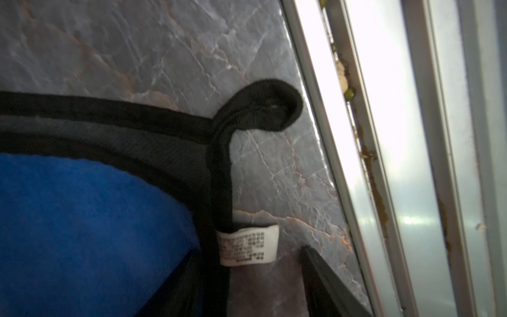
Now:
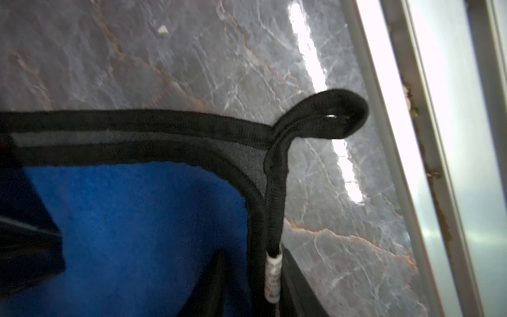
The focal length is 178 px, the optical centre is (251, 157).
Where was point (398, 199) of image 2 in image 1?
[332, 180]
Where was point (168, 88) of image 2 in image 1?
[89, 60]
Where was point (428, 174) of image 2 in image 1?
[365, 157]
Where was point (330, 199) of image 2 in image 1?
[265, 180]
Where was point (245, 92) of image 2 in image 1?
[172, 67]
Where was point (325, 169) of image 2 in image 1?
[259, 150]
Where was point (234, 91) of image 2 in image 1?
[160, 64]
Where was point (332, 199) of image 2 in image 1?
[268, 180]
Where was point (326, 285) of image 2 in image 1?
[265, 265]
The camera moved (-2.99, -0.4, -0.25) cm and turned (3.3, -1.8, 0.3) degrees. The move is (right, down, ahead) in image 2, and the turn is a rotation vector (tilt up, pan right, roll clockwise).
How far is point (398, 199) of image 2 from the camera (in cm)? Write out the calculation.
Match in image 1: (332, 180)
Lens distortion: small
Corrected for the turn = (332, 180) rotated by (-3.3, 1.8, -0.3) degrees = (340, 190)
Shift in x = 340 − 398 = -58 px
Pixels from centre = 340 − 251 = 89 px
Depth = (focal length × move right − pixels from centre × move ahead) / shift = (178 × (-2.99) − 89 × (-0.25)) / (-58) = (-532.22 − (-22.25)) / (-58) = -509.97 / (-58) = 8.8 cm
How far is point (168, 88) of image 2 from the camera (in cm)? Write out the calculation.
Match in image 1: (89, 60)
Lens distortion: small, but non-square pixels can throw off triangulation
Estimated depth ≈ 8.7 cm
